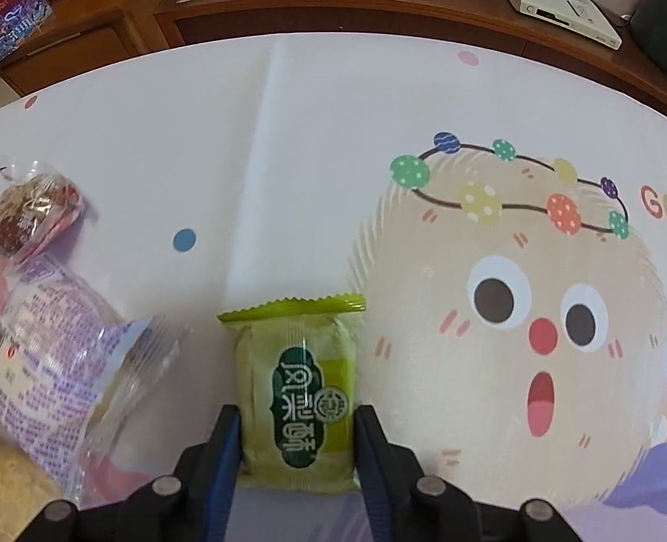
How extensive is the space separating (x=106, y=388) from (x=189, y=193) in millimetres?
89

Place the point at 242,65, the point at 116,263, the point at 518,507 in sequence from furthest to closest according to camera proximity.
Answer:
the point at 242,65, the point at 116,263, the point at 518,507

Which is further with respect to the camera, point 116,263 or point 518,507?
point 116,263

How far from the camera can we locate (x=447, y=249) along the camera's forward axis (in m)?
0.142

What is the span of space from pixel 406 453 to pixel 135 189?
0.156 metres

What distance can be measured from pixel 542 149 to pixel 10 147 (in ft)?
1.059

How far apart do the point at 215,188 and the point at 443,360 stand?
11.6cm

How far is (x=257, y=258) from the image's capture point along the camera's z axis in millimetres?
142

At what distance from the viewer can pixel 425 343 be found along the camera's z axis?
13.2cm

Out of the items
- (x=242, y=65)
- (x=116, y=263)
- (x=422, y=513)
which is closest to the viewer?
(x=422, y=513)

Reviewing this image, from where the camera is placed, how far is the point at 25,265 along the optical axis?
0.123 meters

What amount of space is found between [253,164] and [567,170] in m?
0.152

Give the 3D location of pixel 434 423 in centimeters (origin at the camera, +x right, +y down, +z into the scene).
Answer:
(3.8, 5.4, 12.3)

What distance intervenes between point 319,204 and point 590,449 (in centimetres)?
15.6

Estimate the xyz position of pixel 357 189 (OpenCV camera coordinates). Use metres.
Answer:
(0.010, -0.034, 0.150)

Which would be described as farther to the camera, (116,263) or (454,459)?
(116,263)

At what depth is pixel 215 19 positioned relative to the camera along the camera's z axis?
71.3 cm

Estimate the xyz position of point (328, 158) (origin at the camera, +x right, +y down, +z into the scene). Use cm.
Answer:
(-0.1, -4.9, 15.5)

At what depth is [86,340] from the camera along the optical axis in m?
0.101

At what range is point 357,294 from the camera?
0.450ft

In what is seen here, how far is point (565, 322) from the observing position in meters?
0.133

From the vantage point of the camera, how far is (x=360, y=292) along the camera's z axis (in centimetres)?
13.7
